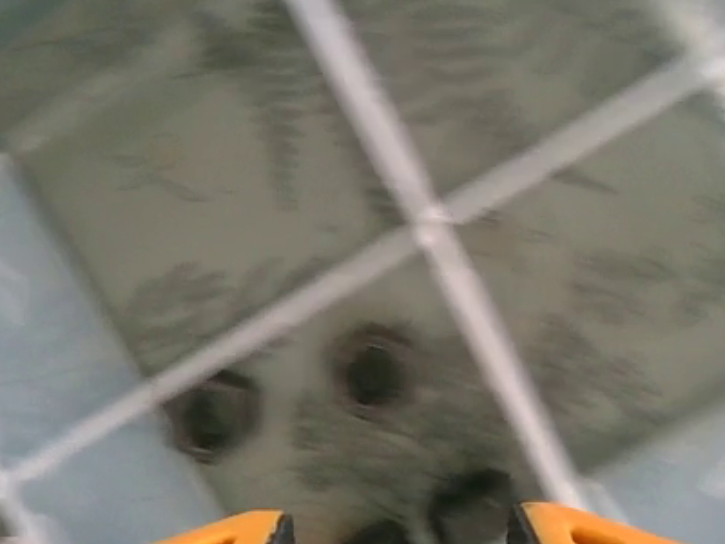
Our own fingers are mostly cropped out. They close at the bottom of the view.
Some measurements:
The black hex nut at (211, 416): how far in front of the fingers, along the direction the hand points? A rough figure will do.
Roughly 5 cm.
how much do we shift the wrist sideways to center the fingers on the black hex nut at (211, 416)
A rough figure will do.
4 cm left.
